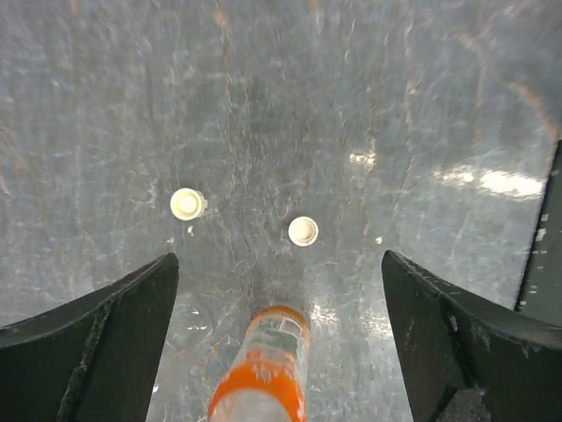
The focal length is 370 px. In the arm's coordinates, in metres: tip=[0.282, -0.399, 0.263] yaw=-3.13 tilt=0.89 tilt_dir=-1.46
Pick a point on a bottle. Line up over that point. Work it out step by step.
Bottle: at (260, 380)
Going straight down, the gripper lands at: (310, 229)
Gap right in the picture ≈ -0.024 m
Gap up in the picture ≈ -0.089 m
Picture right, in the arm's axes = (cos(yaw), sin(yaw)) = (cos(-3.13), sin(-3.13)) = (-1.000, -0.012)
Picture up, in the arm's axes = (-sin(yaw), cos(yaw)) = (0.012, -1.000)
Move = gap right × picture right + gap up × picture up = -0.024 × (-1.000, -0.012) + (-0.089) × (0.012, -1.000) = (0.023, 0.089) m
New position = tip + move = (0.282, -0.399) + (0.023, 0.089) = (0.305, -0.310) m
Distance to move = √(0.023² + 0.089²) = 0.092 m
Lined up already (within 0.02 m)? 0.092 ≥ 0.02, so no
